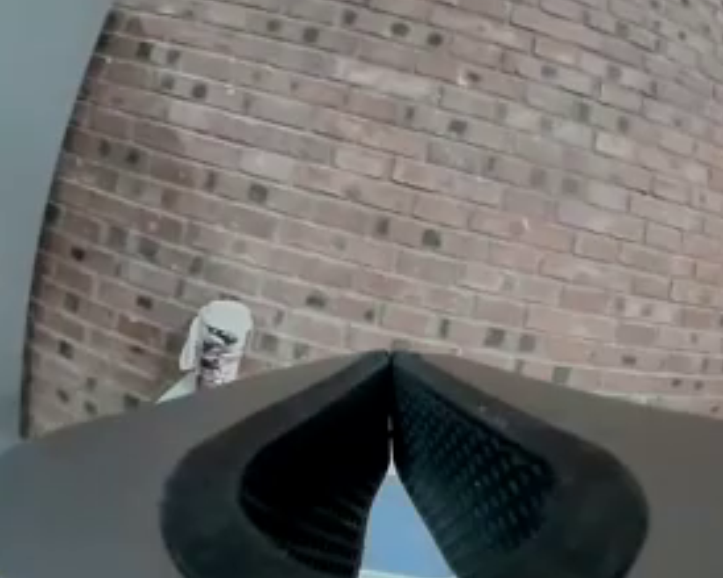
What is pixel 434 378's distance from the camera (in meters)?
0.104

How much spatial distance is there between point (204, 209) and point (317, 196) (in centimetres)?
23.3

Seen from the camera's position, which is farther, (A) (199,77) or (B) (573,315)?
(B) (573,315)

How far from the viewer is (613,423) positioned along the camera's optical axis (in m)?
0.077

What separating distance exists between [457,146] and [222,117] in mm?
485

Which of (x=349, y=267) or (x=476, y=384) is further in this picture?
(x=349, y=267)

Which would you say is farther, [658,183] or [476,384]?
[658,183]

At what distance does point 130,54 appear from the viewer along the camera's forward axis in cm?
69.8

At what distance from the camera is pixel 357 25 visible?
690mm

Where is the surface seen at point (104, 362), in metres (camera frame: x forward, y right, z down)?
(0.840, -0.563, 0.190)

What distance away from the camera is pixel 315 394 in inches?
3.78

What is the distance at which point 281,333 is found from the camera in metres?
0.823

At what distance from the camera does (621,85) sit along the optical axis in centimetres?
71.8

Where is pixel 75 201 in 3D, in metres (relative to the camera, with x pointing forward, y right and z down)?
(0.766, -0.630, -0.153)

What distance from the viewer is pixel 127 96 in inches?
28.28

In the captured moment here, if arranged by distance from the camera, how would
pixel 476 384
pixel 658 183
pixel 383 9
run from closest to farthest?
pixel 476 384
pixel 383 9
pixel 658 183

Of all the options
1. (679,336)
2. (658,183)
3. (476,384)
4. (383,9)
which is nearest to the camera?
(476,384)

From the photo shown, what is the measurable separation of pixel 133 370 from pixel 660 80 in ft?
4.538

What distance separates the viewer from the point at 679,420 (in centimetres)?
7.3

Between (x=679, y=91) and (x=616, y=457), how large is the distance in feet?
3.577

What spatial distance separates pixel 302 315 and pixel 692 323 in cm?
92.6

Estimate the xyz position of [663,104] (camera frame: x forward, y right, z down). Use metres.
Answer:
(0.727, 0.724, -0.392)

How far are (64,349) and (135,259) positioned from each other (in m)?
0.296
